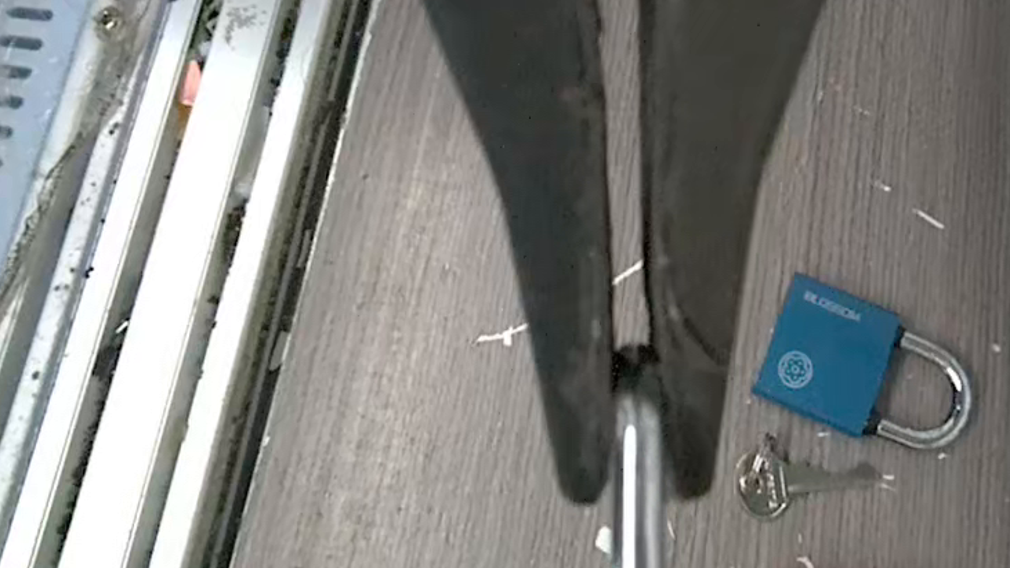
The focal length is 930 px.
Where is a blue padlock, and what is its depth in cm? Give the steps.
Position in the image: (825, 366)
Opposite edges: (773, 332), (970, 416)
Span in the image = sqrt((970 - 773)**2 + (416 - 332)**2) = 214 px
Actual span ~ 6.3 cm
Distance = focal length * actual span / span in the image = 930 * 6.3 / 214 = 27.4 cm
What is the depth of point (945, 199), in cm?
30.1
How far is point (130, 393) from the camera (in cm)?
30.4
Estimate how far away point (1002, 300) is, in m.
0.291
